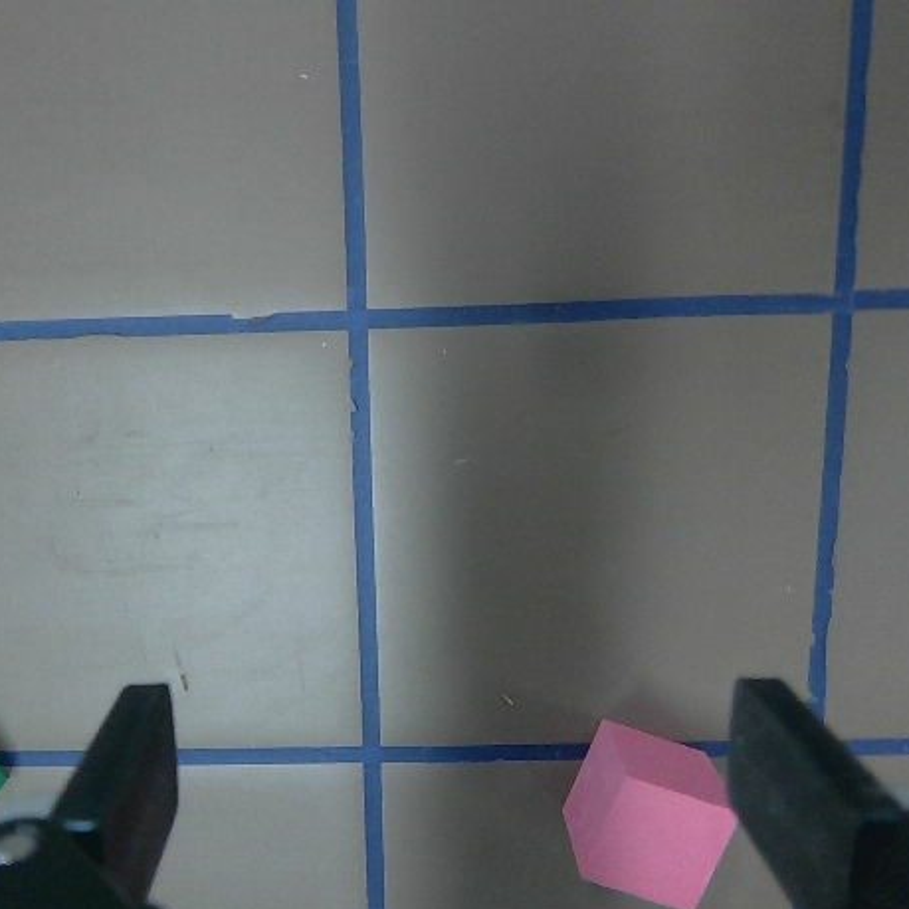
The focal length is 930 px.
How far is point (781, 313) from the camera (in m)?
0.457
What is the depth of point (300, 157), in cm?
45.1
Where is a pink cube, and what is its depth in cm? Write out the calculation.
Location: (648, 812)
Endpoints: (572, 791), (727, 843)
Apparent span = sqrt((727 - 572)**2 + (843 - 791)**2) = 163 px
Physical span ~ 8.3 cm
Depth = focal length * physical span / apparent span = 930 * 8.3 / 163 = 47.4 cm
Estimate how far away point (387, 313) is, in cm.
46.4
